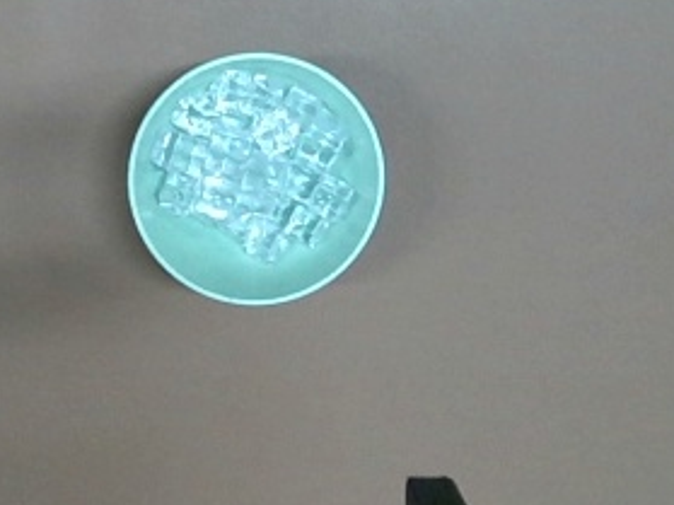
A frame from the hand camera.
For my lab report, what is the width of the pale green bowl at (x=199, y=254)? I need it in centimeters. 13.5 cm.
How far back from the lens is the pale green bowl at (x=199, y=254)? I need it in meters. 0.514 m.
